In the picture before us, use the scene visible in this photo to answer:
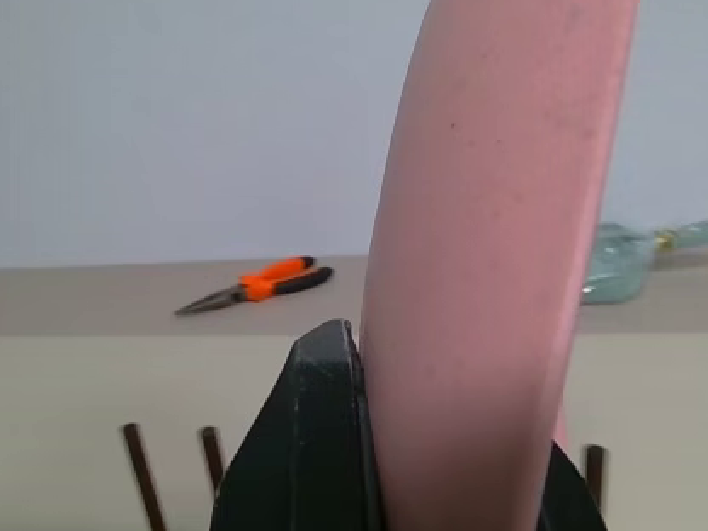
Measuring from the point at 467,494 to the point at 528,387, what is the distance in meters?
0.01

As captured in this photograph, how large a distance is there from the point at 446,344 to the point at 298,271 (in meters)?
0.61

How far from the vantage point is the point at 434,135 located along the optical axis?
2.71 inches

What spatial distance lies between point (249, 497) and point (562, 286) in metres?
0.03

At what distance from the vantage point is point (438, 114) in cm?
6.9

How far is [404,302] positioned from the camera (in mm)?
65

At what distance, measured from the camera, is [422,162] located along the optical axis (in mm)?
69

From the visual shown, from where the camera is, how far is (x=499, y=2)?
66mm

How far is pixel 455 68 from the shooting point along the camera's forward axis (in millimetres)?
69

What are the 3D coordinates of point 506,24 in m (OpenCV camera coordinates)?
(0.014, -0.022, 0.064)

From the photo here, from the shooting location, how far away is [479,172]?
0.06 meters

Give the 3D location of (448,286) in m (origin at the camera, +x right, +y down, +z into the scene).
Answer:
(0.008, 0.002, 0.061)

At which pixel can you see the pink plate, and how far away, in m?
(501, 286), 0.058 m

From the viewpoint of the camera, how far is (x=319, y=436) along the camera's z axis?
6.5 centimetres
